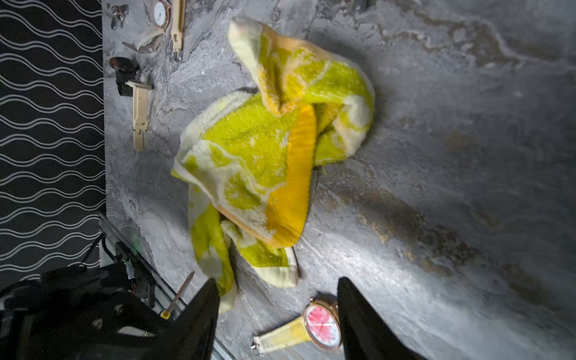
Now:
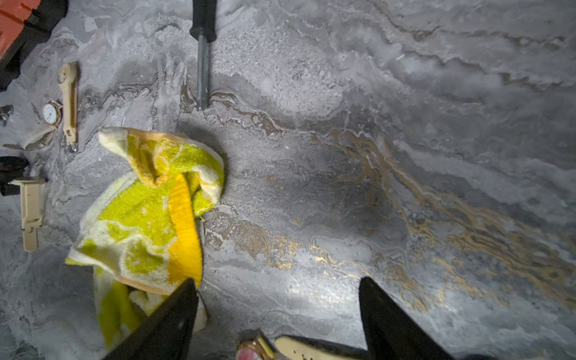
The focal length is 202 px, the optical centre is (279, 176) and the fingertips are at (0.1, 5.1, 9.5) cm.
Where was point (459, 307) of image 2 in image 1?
out of view
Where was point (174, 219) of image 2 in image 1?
[289, 162]
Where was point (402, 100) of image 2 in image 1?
out of view
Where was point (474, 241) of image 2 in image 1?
out of view
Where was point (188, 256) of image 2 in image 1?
[290, 207]
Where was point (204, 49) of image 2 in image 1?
out of view
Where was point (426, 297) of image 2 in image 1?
out of view
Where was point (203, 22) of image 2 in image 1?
out of view
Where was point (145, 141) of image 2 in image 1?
[276, 49]
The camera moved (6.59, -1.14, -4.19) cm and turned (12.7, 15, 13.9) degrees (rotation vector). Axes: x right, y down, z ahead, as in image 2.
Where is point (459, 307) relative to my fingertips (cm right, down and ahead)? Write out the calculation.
Same point in image 1: out of view, so can't triangulate
Depth ≈ 12.1 cm
Right of the camera ≈ 10.9 cm
Down from the camera ≈ 7.4 cm
From the fingertips = (right, down, depth) − fingertips = (10.9, 7.4, 12.1) − (0.1, 5.1, 9.5) = (10.8, 2.3, 2.6) cm
Would closing now pinch that exact spot? no
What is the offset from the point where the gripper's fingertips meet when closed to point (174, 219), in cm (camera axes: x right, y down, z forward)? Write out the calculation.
Same point in image 1: (289, 162)
Lens distortion: small
Corrected for the turn = (289, 162) rotated by (-12.7, -15, -13.9) degrees = (237, 212)
Parallax in x = 237 − 174 = 63 px
Pixels from centre = 237 − 279 = -42 px
Depth = (focal length × move right − pixels from centre × move ahead) / parallax = (202 × 6.59 − (-42) × (-4.19)) / 63 = (1331.18 − 175.98) / 63 = 1155.2 / 63 = 18.3 cm
Right of the camera ≈ -9.5 cm
Down from the camera ≈ 3.7 cm
From the fingertips = (right, down, depth) − fingertips = (-9.5, 3.7, 18.3) − (0.1, 5.1, 9.5) = (-9.6, -1.4, 8.8) cm
Would closing now pinch that exact spot? no
